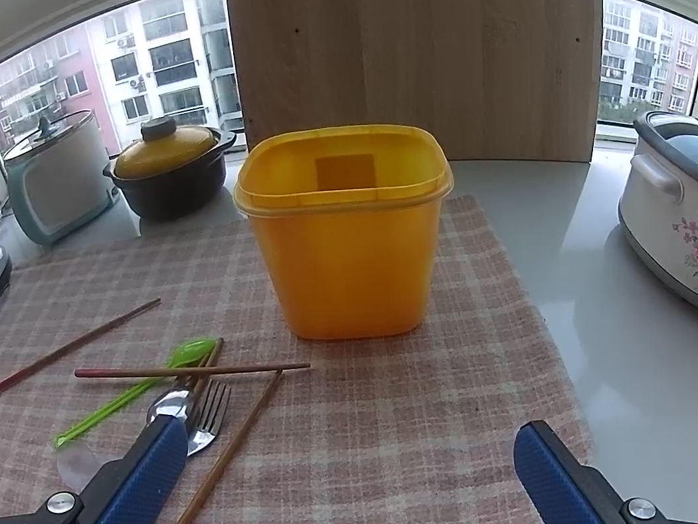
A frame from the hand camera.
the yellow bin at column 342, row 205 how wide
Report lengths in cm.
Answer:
It measures about 12.0 centimeters.
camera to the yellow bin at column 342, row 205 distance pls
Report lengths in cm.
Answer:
That's 23.3 centimeters.
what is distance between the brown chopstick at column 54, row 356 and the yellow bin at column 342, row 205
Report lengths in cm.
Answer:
They're about 33.4 centimeters apart.
